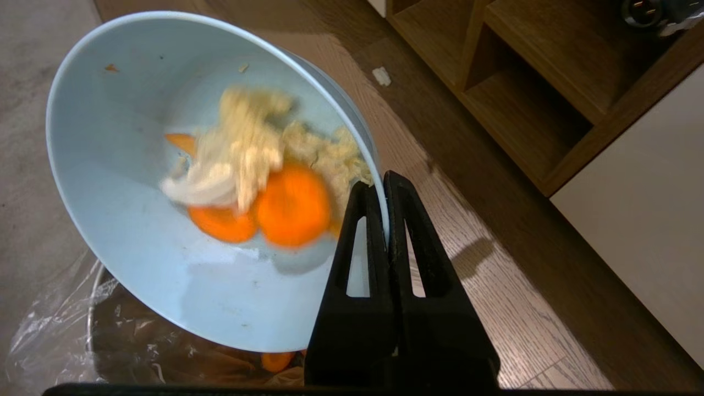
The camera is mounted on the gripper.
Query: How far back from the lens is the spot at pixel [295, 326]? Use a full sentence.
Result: The distance between the lens and the spot at pixel [295, 326] is 15.0 cm.
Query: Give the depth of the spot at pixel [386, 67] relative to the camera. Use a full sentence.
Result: The spot at pixel [386, 67] appears at a camera distance of 72.1 cm.
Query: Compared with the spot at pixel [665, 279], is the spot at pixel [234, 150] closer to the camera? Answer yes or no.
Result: Yes.
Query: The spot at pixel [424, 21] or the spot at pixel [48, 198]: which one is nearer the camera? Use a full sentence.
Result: Between the spot at pixel [424, 21] and the spot at pixel [48, 198], the one that comes first in depth is the spot at pixel [424, 21].
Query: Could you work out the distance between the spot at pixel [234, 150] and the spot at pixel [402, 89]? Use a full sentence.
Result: The estimated distance from the spot at pixel [402, 89] to the spot at pixel [234, 150] is 60.7 cm.
